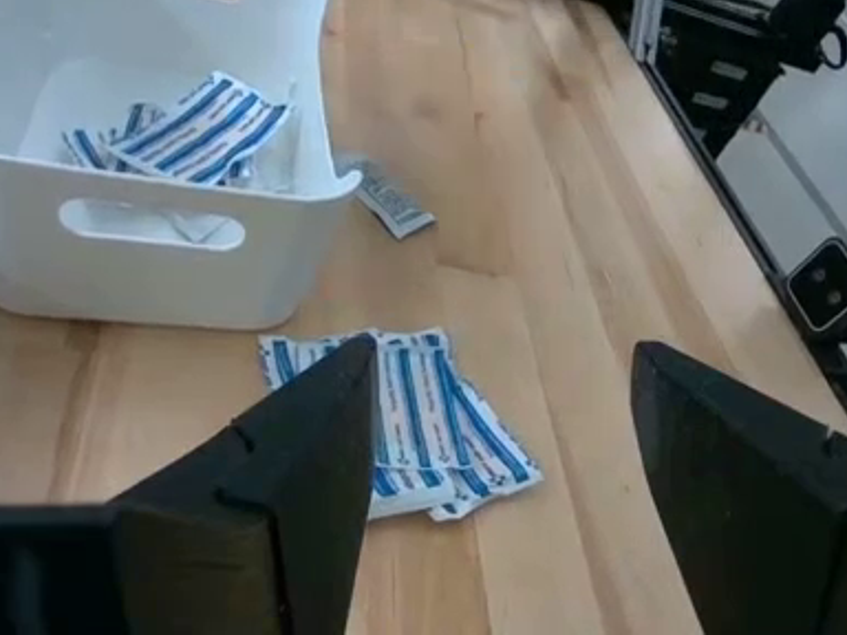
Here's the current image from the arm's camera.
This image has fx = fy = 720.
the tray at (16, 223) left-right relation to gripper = Left
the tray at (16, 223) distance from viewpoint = 22.7 cm
